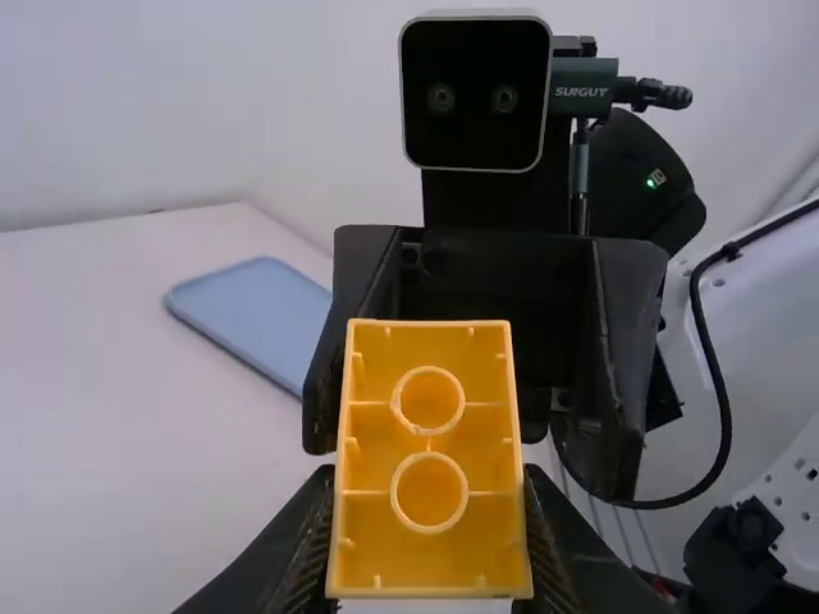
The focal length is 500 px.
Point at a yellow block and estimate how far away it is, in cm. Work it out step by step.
Position in the image: (431, 440)
Edge pixels: (338, 458), (521, 458)
Size in the image = 521 - 338 = 183 px
True size ≈ 3.1 cm
Distance = focal length × true size / size in the image = 500 × 3.1 / 183 = 8.5 cm
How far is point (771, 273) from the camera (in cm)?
26.7
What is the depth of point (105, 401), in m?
0.384
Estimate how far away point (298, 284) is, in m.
0.746
